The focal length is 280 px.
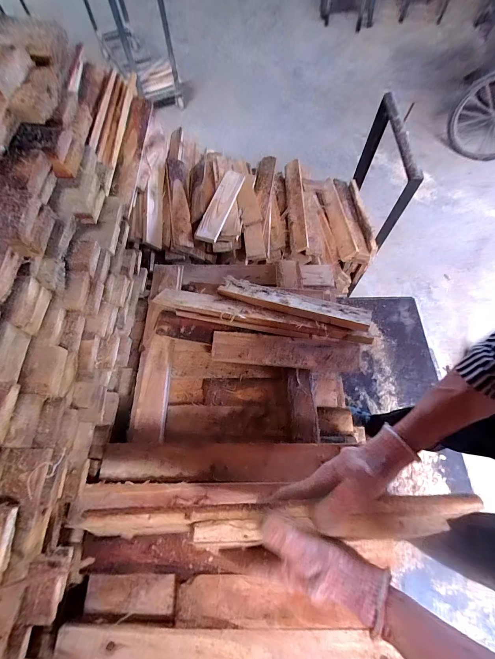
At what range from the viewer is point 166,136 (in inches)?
40.94

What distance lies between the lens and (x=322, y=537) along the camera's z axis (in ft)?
1.041

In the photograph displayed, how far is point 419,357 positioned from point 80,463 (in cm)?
116.5

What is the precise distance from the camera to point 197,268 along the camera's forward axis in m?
0.780

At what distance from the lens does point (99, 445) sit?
54.5 cm

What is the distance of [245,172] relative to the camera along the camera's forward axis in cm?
104.2

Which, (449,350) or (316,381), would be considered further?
(449,350)

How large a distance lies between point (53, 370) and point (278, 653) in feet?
1.681

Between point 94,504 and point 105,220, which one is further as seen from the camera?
point 105,220

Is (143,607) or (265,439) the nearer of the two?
(143,607)

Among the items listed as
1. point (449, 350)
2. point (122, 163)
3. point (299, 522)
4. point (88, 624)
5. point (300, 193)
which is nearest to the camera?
point (299, 522)

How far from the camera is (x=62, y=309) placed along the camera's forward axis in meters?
0.419

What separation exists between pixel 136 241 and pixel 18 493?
770 millimetres

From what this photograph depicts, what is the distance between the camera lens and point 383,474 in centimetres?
32.8

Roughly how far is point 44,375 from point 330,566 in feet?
1.333

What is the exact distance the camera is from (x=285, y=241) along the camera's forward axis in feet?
3.461

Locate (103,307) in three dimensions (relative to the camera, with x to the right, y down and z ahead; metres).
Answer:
(-0.258, -0.040, 0.503)

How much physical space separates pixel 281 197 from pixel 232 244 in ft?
1.391

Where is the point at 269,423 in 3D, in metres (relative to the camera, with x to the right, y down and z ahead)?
(0.048, 0.204, 0.607)

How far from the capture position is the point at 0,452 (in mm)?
335

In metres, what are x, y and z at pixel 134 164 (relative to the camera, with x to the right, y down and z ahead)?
(-0.356, -0.519, 0.883)

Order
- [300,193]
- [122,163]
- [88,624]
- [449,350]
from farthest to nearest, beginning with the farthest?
[449,350] > [300,193] > [122,163] > [88,624]

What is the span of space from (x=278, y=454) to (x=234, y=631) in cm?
25.2
